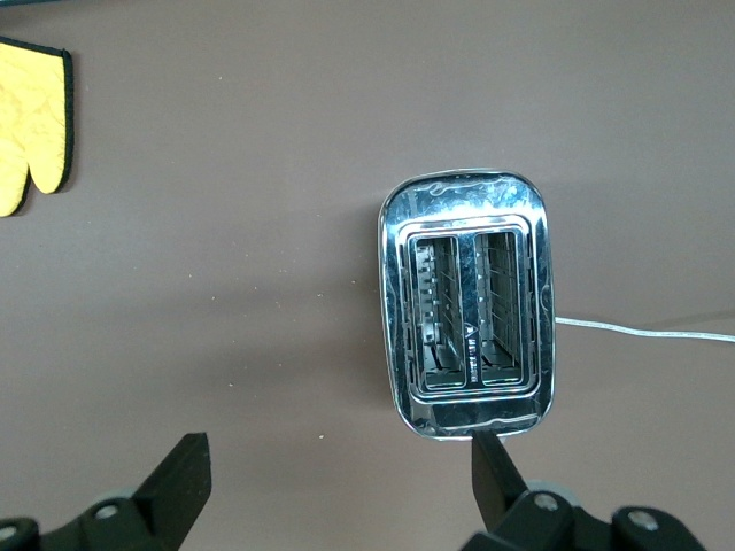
TCP correction for the toaster at (467, 305): right by 10.1cm, up by 0.7cm
approach-axis distance from the jaw tips to the toaster at (467, 305): 23.7cm
